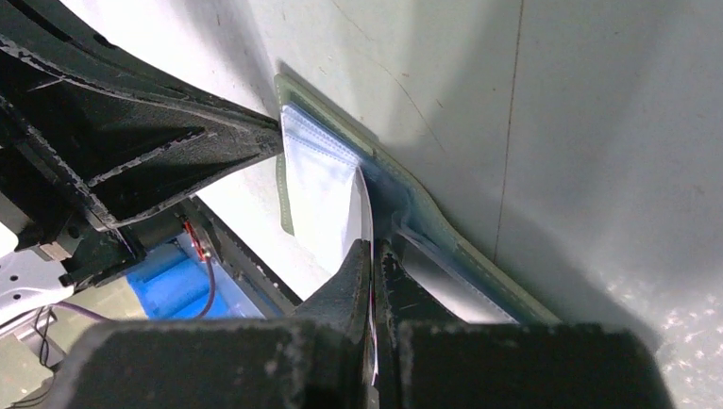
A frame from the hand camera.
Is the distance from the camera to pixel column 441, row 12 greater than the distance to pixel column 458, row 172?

no

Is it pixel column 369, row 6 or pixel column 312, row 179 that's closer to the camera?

It's pixel column 369, row 6.

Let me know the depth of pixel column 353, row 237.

It's about 165 mm away.

